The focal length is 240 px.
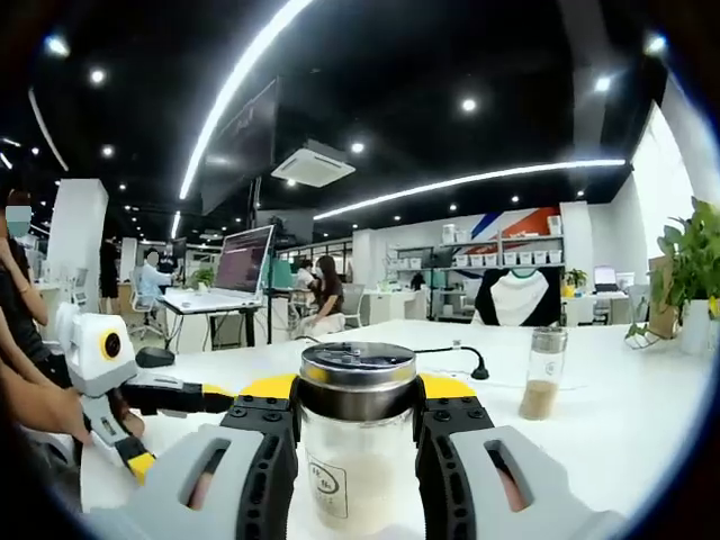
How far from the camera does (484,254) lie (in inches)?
177.05

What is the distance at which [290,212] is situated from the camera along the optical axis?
6.816 feet

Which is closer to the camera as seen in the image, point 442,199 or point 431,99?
point 431,99

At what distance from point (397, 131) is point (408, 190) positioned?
1.406 metres

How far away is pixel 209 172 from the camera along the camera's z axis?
2.773 ft

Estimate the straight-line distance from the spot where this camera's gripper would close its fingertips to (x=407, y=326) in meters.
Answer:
0.888

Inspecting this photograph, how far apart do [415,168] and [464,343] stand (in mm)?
3667

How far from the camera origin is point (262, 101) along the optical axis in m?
0.583

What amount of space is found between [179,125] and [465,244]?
5609 millimetres

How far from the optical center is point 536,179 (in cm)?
344.0

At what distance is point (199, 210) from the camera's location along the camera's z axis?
4526 millimetres

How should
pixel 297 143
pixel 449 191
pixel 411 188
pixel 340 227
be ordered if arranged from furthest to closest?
pixel 340 227, pixel 449 191, pixel 411 188, pixel 297 143

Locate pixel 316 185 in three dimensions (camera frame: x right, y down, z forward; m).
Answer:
(-0.671, -1.377, 3.629)

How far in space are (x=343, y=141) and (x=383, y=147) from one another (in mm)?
584

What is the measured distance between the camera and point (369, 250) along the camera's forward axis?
5.842 m

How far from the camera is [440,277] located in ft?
12.382

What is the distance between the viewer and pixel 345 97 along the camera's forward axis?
207.1 cm

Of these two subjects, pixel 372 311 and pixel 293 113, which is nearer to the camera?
pixel 293 113

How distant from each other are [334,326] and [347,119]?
7.882 feet

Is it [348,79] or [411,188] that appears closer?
[348,79]

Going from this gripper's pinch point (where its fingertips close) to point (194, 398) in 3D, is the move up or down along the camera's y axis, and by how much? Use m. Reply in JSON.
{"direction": "down", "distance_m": 0.071}

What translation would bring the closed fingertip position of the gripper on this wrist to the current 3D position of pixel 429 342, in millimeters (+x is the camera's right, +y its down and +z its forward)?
(208, 168, 561)

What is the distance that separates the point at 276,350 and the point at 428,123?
2998 millimetres

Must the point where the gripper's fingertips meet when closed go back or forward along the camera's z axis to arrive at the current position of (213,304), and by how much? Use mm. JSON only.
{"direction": "forward", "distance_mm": 437}

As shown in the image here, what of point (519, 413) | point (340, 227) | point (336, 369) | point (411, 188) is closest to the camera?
point (336, 369)

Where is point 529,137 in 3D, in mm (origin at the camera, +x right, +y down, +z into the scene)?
(2432, -1885, 2319)

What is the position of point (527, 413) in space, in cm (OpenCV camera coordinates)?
(22.5, 19.1, 21.2)
